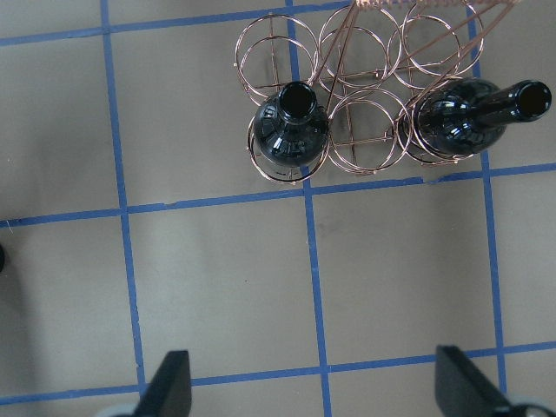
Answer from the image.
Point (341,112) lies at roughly 52.3 centimeters from the camera.
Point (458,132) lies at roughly 35.8 centimeters from the camera.
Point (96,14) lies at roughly 51.8 centimeters from the camera.
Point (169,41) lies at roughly 51.9 centimeters from the camera.
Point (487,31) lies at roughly 47.3 centimeters from the camera.
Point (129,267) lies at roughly 52.9 centimeters from the camera.
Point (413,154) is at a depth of 51.6 centimeters.
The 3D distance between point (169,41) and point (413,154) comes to 34.7 centimeters.
